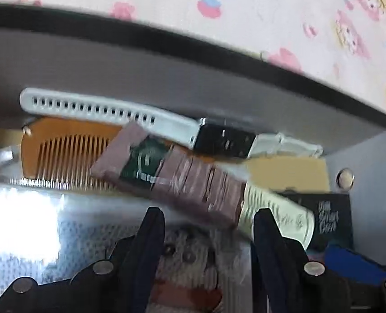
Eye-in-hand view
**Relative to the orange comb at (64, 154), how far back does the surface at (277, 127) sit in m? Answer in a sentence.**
I'd say 0.034 metres.

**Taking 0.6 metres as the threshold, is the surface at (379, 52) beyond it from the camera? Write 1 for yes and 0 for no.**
0

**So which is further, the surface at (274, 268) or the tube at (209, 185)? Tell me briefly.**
The tube at (209, 185).

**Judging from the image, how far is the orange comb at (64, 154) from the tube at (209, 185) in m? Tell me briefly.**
Straight line: 0.082 metres.

